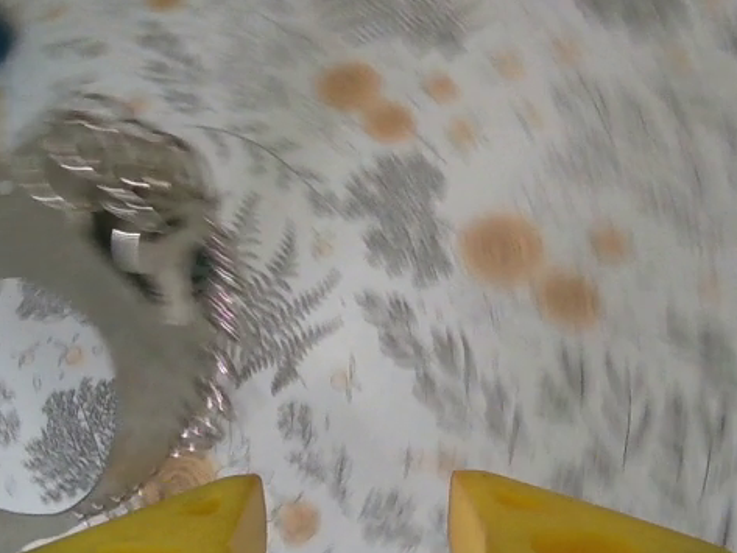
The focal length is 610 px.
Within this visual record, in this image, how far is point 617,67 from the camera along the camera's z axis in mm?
358

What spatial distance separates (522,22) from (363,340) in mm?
233

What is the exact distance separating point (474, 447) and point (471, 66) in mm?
229

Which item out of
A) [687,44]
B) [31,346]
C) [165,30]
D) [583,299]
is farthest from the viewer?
[165,30]

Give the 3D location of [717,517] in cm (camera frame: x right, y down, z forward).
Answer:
(13.9, 9.6, 24.5)

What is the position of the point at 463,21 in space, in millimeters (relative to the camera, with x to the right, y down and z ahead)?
(61, -165, 391)

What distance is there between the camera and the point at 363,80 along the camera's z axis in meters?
0.379

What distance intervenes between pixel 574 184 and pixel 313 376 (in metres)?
0.169

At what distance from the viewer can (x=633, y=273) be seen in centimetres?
29.8

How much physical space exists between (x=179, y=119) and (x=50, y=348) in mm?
161

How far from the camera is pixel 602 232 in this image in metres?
0.310

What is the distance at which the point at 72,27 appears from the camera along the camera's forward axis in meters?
0.443

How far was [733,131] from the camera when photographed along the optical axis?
12.90 inches

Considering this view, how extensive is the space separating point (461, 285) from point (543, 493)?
0.228 metres

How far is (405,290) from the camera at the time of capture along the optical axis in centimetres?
30.9

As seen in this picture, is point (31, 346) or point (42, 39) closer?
point (31, 346)

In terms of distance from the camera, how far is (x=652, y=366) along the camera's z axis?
0.905 ft

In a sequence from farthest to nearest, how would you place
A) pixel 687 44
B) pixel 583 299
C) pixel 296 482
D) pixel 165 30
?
1. pixel 165 30
2. pixel 687 44
3. pixel 583 299
4. pixel 296 482

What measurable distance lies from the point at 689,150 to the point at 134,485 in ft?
1.069

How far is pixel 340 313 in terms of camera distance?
0.307 m

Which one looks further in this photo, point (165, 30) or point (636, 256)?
point (165, 30)

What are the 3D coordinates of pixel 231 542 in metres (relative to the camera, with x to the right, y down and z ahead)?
(-0.016, 0.032, 0.072)

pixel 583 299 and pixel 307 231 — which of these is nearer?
pixel 583 299
